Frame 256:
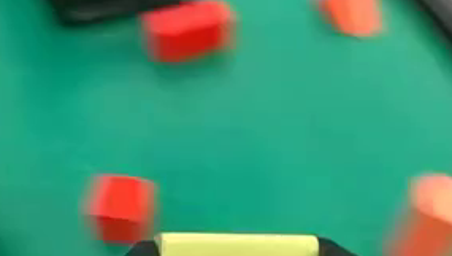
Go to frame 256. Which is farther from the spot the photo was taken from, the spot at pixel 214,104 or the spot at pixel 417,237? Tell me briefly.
The spot at pixel 214,104, by depth.
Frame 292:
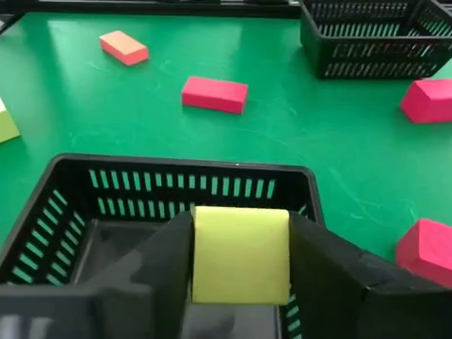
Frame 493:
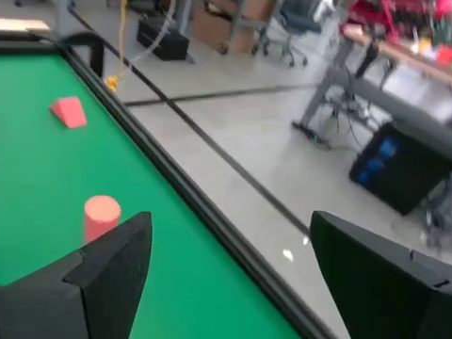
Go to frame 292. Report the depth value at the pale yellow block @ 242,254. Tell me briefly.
Somewhere near 3.7 inches.
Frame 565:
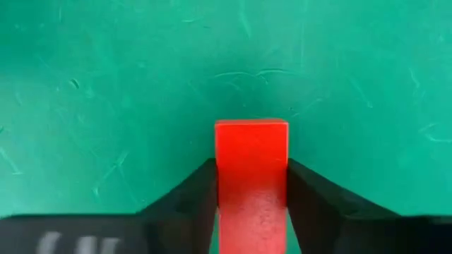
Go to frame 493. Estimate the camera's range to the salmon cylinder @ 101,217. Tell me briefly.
The camera is 10.0 inches from the salmon cylinder @ 101,217.
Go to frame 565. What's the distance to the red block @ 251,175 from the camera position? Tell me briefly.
That's 3.6 inches.
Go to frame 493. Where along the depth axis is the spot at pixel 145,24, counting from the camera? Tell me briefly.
120.7 inches, roughly.
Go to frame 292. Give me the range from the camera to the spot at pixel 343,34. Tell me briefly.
About 15.4 inches.
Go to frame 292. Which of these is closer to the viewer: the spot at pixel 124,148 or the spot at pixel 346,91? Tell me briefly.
The spot at pixel 124,148, by the look of it.
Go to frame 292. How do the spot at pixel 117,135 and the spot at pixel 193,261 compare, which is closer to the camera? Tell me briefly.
The spot at pixel 193,261 is nearer the lens.
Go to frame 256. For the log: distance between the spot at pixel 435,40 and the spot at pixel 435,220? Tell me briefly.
I'd say 9.1 inches.
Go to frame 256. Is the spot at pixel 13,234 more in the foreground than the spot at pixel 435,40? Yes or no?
Yes.
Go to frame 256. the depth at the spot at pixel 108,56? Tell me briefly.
16.6 inches, roughly.
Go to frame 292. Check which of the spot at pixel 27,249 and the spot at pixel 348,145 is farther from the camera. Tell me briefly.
The spot at pixel 348,145 is deeper.
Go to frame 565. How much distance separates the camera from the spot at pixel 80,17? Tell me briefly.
Estimated at 3.6 inches.
